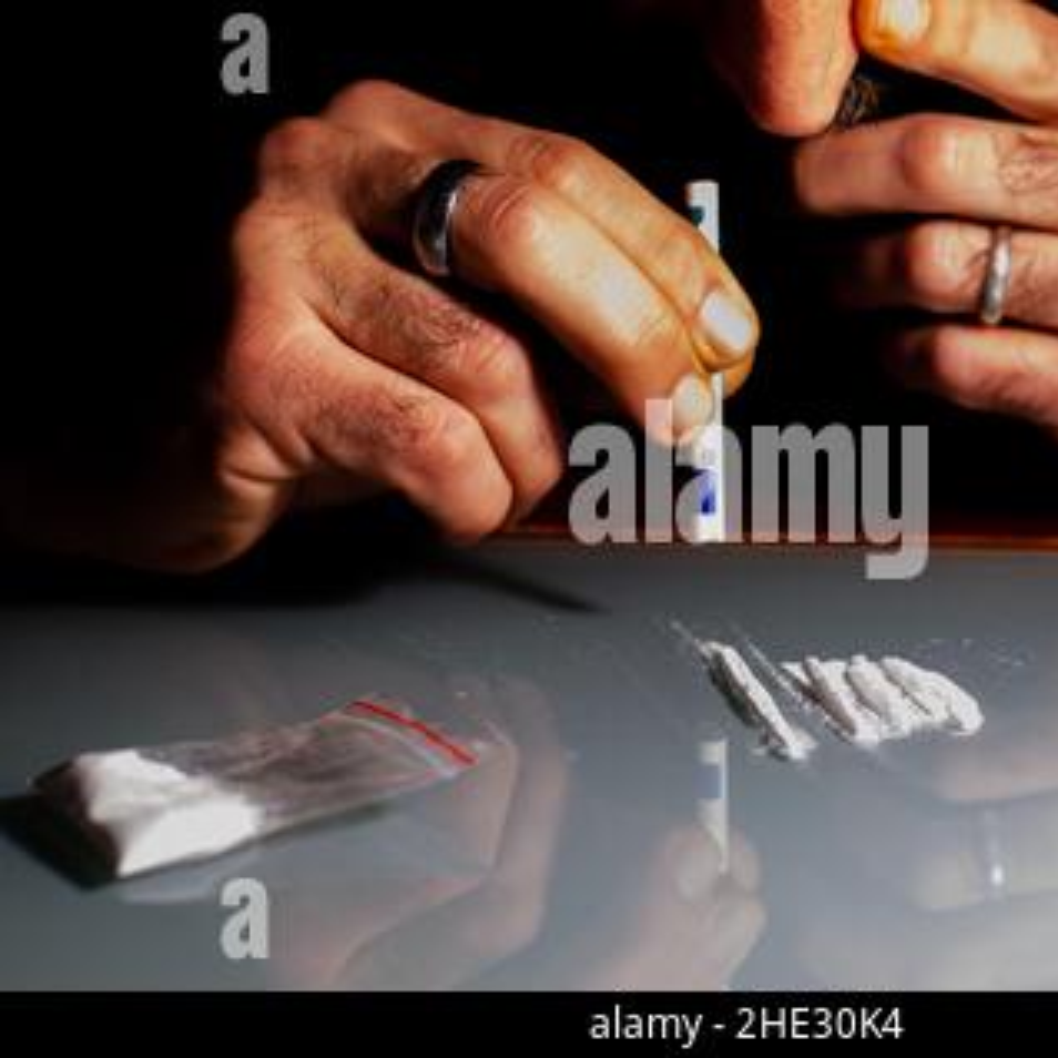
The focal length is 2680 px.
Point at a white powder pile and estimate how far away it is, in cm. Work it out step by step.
Position in the image: (843, 700)
Edges: (713, 680), (979, 713)
Size in the image = √((979 - 713)² + (713 - 680)²) = 268 px
True size ≈ 5.4 cm
Distance from the camera = focal length × true size / size in the image = 2680 × 5.4 / 268 = 54.0 cm
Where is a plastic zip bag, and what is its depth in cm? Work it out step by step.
Position in the image: (247, 783)
Edges: (68, 820), (487, 740)
Size in the image = √((487 - 68)² + (820 - 740)²) = 427 px
True size ≈ 7.6 cm
Distance from the camera = focal length × true size / size in the image = 2680 × 7.6 / 427 = 47.7 cm
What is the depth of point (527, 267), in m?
0.574
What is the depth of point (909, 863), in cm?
46.6
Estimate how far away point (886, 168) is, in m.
0.664
